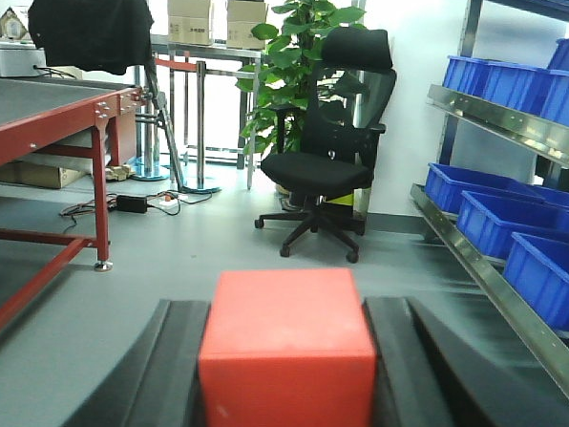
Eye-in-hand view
Q: Tell me the distance between the camera and pixel [367, 149].
[1] 1.9 m
[2] 3.8 m
[3] 2.7 m
A: 3
Q: Tell me the distance between the camera and pixel [548, 105].
[1] 1.5 m
[2] 2.4 m
[3] 5.7 m
[4] 3.7 m
A: 1
Q: Tell me the distance between the camera and pixel [231, 228].
[1] 0.7 m
[2] 1.4 m
[3] 2.8 m
A: 3
Q: Tell me the distance between the camera and pixel [501, 71].
[1] 1.8 m
[2] 1.0 m
[3] 3.3 m
A: 1
Q: Tell me the distance between the camera and pixel [419, 72].
[1] 1.4 m
[2] 2.6 m
A: 2
